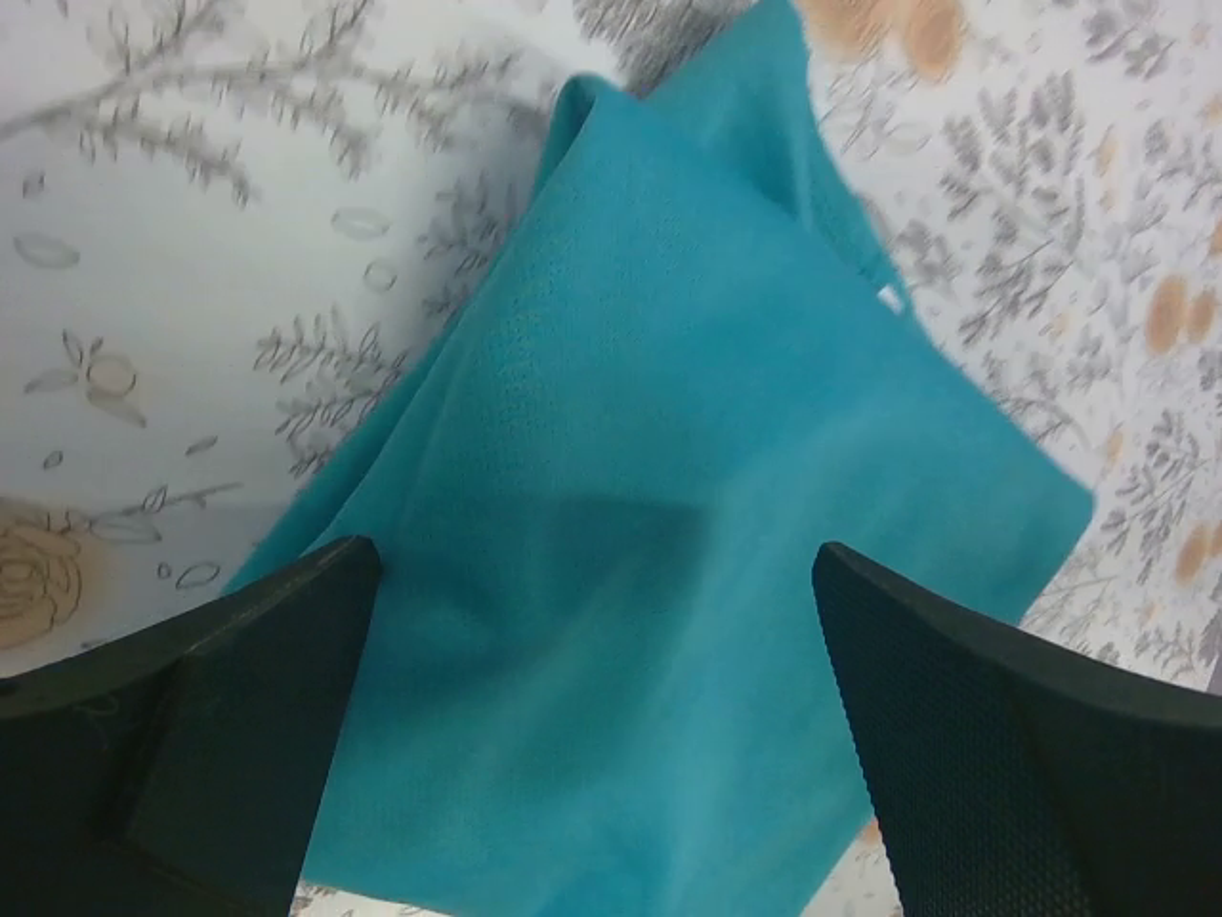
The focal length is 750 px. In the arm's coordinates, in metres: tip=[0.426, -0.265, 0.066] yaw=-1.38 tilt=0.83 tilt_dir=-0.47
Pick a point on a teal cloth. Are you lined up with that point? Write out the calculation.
Teal cloth: pixel (676, 396)
Where the gripper would land if it went straight down: (569, 544)
Offset right in the picture ≈ 0.026 m
Offset up in the picture ≈ 0.029 m
Picture right, in the arm's axes = (cos(yaw), sin(yaw)) = (cos(-1.38), sin(-1.38)) = (0.190, -0.982)
Picture up, in the arm's axes = (-sin(yaw), cos(yaw)) = (0.982, 0.190)
Move = offset right · picture right + offset up · picture up = 0.026 · (0.190, -0.982) + 0.029 · (0.982, 0.190) = (0.033, -0.020) m
New position = tip + move = (0.426, -0.265) + (0.033, -0.020) = (0.459, -0.285) m
Length of the move = √(0.033² + (-0.020)²) = 0.039 m
Lined up (within 0.02 m)? 0.039 ≥ 0.02, so no
